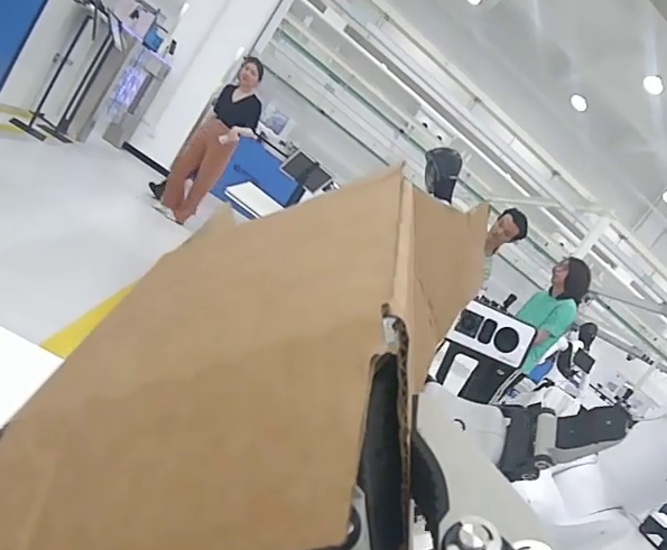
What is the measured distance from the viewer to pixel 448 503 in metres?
0.09

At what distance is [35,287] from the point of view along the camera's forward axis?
2315 mm

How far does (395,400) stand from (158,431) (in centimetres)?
4.5

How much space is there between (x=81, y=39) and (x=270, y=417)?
5.08 meters

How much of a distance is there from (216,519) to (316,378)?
28 millimetres

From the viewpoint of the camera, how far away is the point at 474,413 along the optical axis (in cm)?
28.4

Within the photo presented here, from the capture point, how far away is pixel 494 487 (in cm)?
9.1

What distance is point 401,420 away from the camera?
107mm

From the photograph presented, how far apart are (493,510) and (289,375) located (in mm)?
43

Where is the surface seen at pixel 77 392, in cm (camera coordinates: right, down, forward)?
(-4.9, 2.2, 10.5)

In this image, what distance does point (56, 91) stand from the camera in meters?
4.58

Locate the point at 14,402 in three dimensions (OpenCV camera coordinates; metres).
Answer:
(-0.320, 0.127, 0.552)

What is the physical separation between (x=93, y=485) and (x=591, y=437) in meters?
0.23

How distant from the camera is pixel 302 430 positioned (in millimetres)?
81

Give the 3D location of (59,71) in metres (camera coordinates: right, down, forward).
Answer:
(-1.989, -1.458, 4.486)

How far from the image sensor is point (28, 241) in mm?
2703

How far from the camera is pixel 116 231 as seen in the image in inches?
140.70
